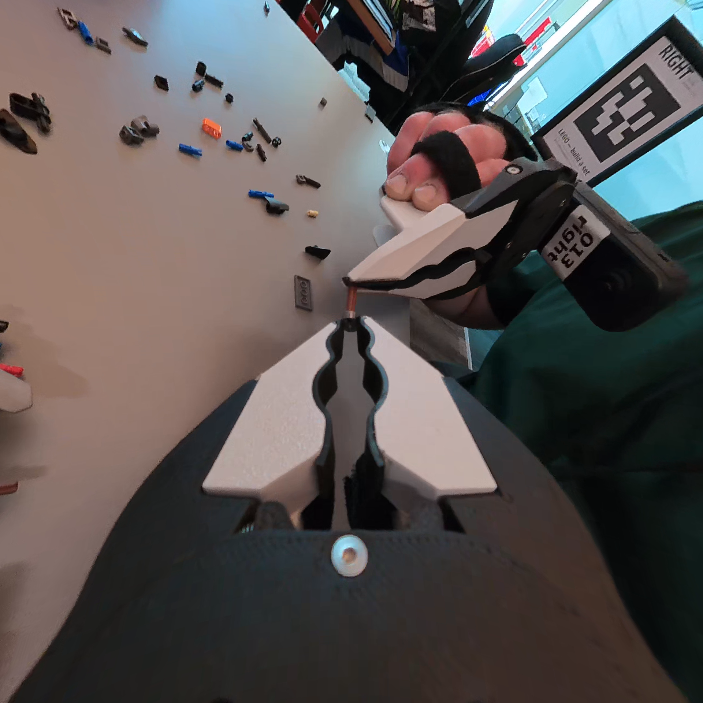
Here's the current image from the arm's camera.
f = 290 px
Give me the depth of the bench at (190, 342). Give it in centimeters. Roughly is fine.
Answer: 18 cm
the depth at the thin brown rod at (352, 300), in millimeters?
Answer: 153 mm
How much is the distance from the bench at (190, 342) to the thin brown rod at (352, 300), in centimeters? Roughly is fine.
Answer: 11 cm
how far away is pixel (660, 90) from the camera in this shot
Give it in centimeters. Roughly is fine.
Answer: 68 cm
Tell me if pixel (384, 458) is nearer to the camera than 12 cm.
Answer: Yes
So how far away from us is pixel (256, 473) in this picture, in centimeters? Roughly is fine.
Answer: 7 cm
